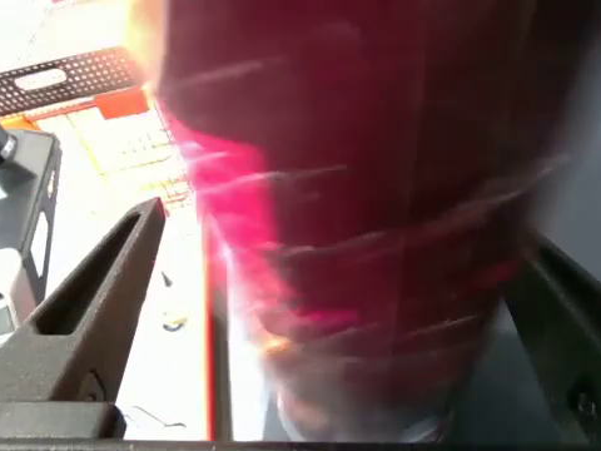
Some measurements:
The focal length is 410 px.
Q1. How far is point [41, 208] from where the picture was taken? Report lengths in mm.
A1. Its depth is about 429 mm.

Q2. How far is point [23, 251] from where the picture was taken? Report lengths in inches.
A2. About 14.9 in.

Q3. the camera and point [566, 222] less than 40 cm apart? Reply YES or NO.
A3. YES

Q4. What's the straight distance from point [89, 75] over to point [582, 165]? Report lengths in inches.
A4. That's roughly 24.7 in.

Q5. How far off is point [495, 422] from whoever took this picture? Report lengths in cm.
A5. That's 15.6 cm.

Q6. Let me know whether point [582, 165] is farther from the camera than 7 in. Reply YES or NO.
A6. YES

